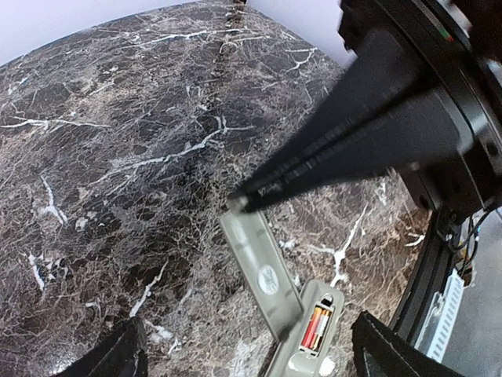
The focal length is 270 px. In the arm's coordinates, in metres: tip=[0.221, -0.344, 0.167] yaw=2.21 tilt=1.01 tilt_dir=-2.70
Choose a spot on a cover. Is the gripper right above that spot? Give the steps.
Cover: pixel (259, 268)
Spot straight below the gripper: (200, 336)
Offset right in the picture ~ 0.001 m
Offset up in the picture ~ 0.024 m
Picture right, in the arm's axes = (cos(yaw), sin(yaw)) = (cos(2.21), sin(2.21)) = (-0.597, 0.803)
Picture up, in the arm's axes = (-sin(yaw), cos(yaw)) = (-0.803, -0.597)
Move = offset right * picture right + offset up * picture up = 0.001 * (-0.597, 0.803) + 0.024 * (-0.803, -0.597) = (-0.020, -0.014) m
Goal = tip + move = (0.221, -0.344) + (-0.020, -0.014) = (0.201, -0.358) m
Distance to move = sqrt((-0.020)**2 + (-0.014)**2) = 0.024 m
Lined up (within 0.02 m)? 0.024 >= 0.02, so no
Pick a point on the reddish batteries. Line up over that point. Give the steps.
Reddish batteries: pixel (313, 326)
Spot straight below the gripper: (200, 336)
Offset right in the picture ~ 0.106 m
Offset up in the picture ~ 0.008 m
Picture right, in the arm's axes = (cos(yaw), sin(yaw)) = (cos(2.21), sin(2.21)) = (-0.597, 0.803)
Picture up, in the arm's axes = (-sin(yaw), cos(yaw)) = (-0.803, -0.597)
Move = offset right * picture right + offset up * picture up = 0.106 * (-0.597, 0.803) + 0.008 * (-0.803, -0.597) = (-0.070, 0.080) m
Goal = tip + move = (0.221, -0.344) + (-0.070, 0.080) = (0.151, -0.264) m
Distance to move = sqrt((-0.070)**2 + 0.080**2) = 0.106 m
Lined up to begin with (within 0.02 m)? 0.106 >= 0.02, so no
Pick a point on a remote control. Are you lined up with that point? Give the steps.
Remote control: pixel (310, 349)
Spot straight below the gripper: (200, 336)
Offset right in the picture ~ 0.101 m
Offset up in the picture ~ -0.014 m
Picture right, in the arm's axes = (cos(yaw), sin(yaw)) = (cos(2.21), sin(2.21)) = (-0.597, 0.803)
Picture up, in the arm's axes = (-sin(yaw), cos(yaw)) = (-0.803, -0.597)
Move = offset right * picture right + offset up * picture up = 0.101 * (-0.597, 0.803) + (-0.014) * (-0.803, -0.597) = (-0.049, 0.089) m
Goal = tip + move = (0.221, -0.344) + (-0.049, 0.089) = (0.172, -0.255) m
Distance to move = sqrt((-0.049)**2 + 0.089**2) = 0.102 m
Lined up (within 0.02 m)? 0.102 >= 0.02, so no
